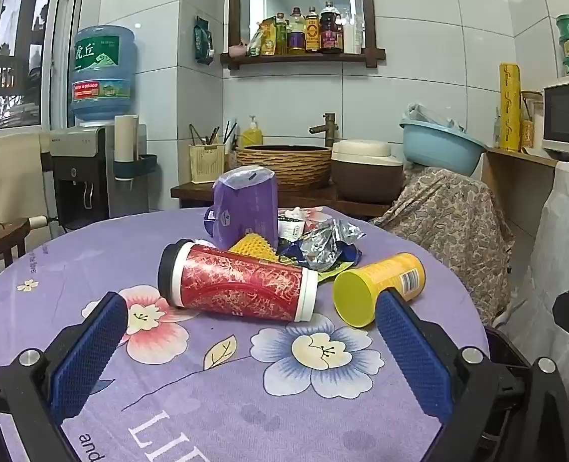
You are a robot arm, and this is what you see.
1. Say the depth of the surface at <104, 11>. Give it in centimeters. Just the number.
99.9
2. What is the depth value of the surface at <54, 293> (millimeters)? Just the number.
351
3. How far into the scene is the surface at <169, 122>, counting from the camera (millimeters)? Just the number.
1098
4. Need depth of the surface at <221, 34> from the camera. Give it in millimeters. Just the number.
1272
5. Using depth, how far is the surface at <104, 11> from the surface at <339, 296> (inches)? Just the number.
62.0
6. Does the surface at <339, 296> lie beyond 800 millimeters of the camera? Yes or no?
No.
